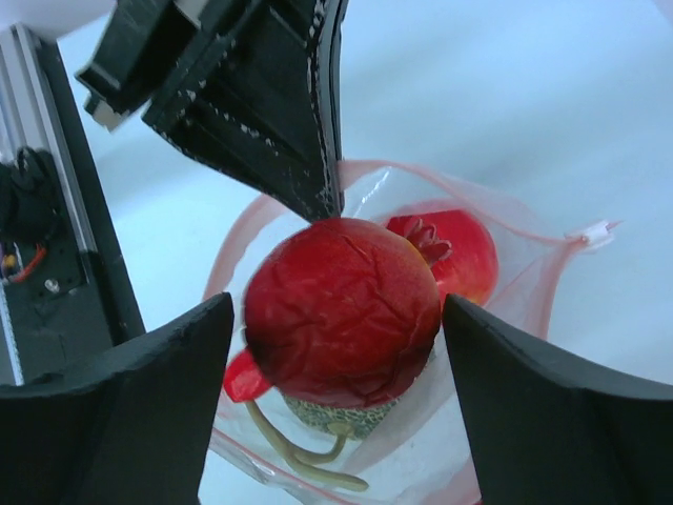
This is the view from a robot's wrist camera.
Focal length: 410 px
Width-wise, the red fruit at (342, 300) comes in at six centimetres.
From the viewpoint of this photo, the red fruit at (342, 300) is twelve centimetres away.
